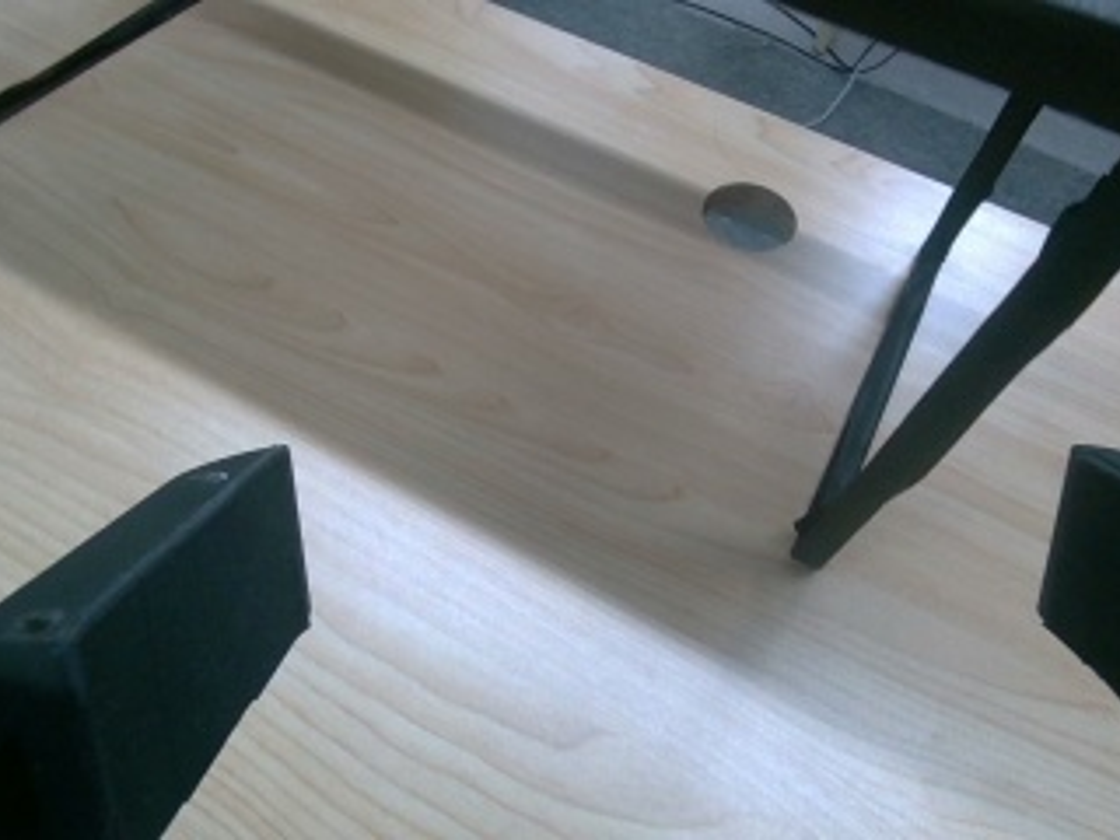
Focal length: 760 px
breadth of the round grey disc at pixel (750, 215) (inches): 1.9
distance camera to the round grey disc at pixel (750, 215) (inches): 15.1
